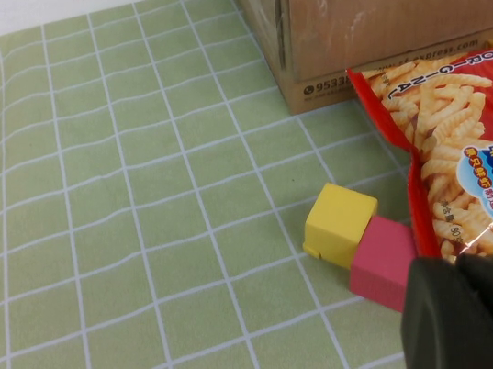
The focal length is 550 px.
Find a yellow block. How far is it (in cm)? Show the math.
Location: (339, 222)
Edge pixels: (321, 257), (353, 190)
Size in the image = sqrt((353 - 321)^2 + (257 - 190)^2) = 74 px
Real size: about 4.9 cm
Distance from the camera = focal length * real size / size in the image = 550 * 4.9 / 74 = 36.4 cm
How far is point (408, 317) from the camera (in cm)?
11.1
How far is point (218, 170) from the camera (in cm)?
43.1
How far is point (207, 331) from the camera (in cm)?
34.6
